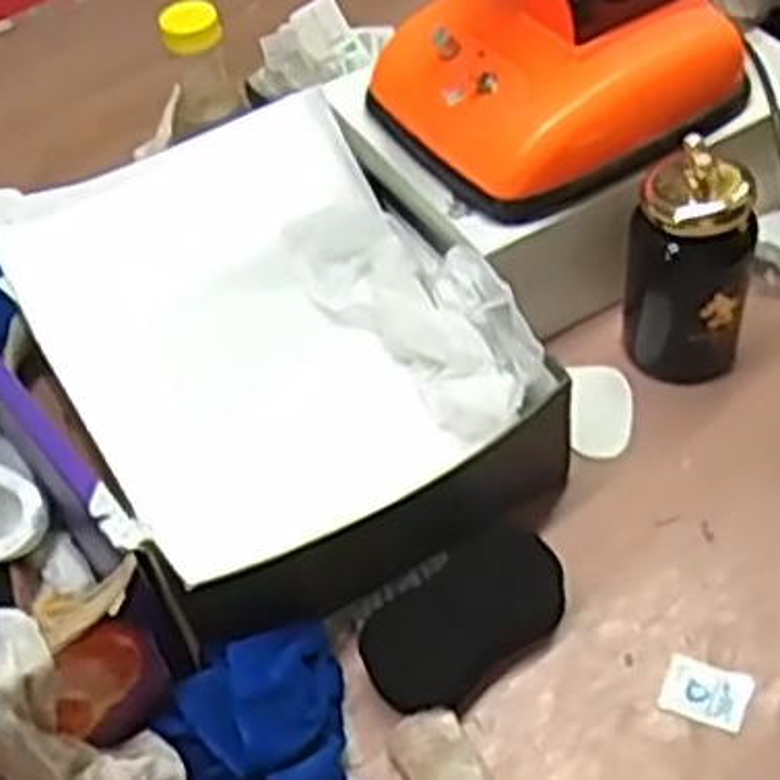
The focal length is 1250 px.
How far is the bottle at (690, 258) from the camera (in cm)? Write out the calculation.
Endpoints: (698, 135), (654, 379)
True size ≈ 15.7 cm
Size in the image = √((698 − 654)² + (379 − 135)²) = 248 px
Distance from the camera = focal length × true size / size in the image = 1250 × 15.7 / 248 = 79.1 cm
